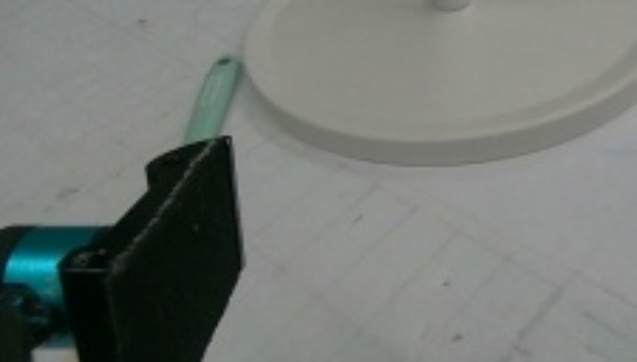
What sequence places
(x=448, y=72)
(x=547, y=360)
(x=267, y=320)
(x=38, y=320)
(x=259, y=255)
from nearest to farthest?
1. (x=38, y=320)
2. (x=547, y=360)
3. (x=267, y=320)
4. (x=259, y=255)
5. (x=448, y=72)

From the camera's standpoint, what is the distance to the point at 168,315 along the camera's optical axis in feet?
0.26

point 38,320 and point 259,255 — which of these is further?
point 259,255

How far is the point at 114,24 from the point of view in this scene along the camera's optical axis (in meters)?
0.38

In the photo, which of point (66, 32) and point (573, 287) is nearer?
point (573, 287)

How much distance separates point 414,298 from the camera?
188mm

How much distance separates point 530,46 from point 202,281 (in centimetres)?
20.4

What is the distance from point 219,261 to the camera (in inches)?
3.71

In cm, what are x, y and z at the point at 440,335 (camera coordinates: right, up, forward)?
(3.5, -4.4, 17.6)

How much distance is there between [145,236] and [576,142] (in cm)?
18.5

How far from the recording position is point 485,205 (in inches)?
8.19

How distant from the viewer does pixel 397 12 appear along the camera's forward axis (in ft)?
0.96

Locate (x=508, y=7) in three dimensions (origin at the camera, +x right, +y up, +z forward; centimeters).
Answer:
(8.9, 8.2, 27.6)

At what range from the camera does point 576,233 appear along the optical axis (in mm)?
189

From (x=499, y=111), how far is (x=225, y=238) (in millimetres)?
154

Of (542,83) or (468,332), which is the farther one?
(542,83)

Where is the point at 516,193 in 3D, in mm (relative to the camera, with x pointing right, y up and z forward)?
(69, -4, 208)

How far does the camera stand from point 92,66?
34.6 cm

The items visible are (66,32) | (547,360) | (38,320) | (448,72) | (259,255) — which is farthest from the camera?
(66,32)

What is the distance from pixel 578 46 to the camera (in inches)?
9.48

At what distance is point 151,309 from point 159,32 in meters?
0.31

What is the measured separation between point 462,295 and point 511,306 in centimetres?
1.5
